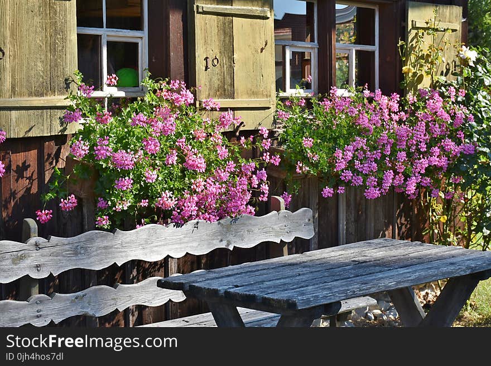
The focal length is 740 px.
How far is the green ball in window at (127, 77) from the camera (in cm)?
487.9
